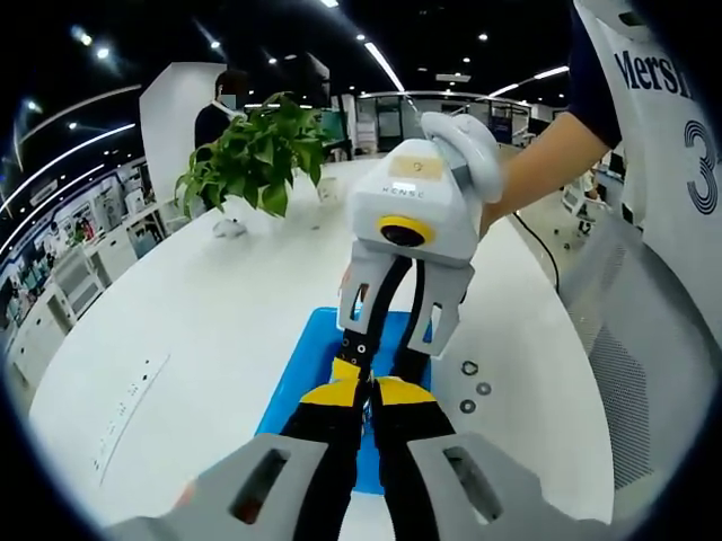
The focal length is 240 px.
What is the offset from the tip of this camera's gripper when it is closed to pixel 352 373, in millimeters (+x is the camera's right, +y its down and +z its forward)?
(-12, 10, 35)

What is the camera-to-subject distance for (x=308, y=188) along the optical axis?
37.74 inches

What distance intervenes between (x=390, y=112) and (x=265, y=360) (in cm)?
670.2

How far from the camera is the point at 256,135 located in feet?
1.30

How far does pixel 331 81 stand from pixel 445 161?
2018 millimetres

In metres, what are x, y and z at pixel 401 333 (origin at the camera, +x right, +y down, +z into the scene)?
(0.037, 0.064, 0.240)

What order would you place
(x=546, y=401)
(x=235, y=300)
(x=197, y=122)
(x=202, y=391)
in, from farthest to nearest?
(x=197, y=122), (x=235, y=300), (x=202, y=391), (x=546, y=401)

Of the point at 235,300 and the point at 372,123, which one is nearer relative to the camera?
the point at 235,300

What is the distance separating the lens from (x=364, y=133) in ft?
18.92

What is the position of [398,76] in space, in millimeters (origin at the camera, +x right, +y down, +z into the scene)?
(796, -4727, 4273)

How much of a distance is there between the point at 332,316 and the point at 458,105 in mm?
6760

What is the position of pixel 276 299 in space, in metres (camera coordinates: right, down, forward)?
(-0.139, 0.043, 0.353)

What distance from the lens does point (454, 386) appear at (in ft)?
0.69

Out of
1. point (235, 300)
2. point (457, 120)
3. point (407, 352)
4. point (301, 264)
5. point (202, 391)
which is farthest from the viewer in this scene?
point (301, 264)

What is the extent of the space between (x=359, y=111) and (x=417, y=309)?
688.9 centimetres

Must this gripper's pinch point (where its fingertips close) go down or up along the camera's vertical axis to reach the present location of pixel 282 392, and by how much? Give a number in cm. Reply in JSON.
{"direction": "down", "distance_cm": 4.1}

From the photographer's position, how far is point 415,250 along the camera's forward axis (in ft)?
0.46

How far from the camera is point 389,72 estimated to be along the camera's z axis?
13.280 feet

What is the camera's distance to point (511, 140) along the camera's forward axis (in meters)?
4.48

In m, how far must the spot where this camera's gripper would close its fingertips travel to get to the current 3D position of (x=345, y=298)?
0.07

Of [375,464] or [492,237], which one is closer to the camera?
[375,464]

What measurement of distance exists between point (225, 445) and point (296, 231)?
49.6 centimetres

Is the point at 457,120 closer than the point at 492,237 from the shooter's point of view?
Yes

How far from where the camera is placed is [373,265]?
0.543 ft

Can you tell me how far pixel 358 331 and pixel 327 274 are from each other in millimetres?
250

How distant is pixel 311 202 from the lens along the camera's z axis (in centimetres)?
76.7

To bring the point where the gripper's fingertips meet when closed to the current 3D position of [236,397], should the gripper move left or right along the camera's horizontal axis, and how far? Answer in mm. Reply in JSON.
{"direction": "left", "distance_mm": 148}
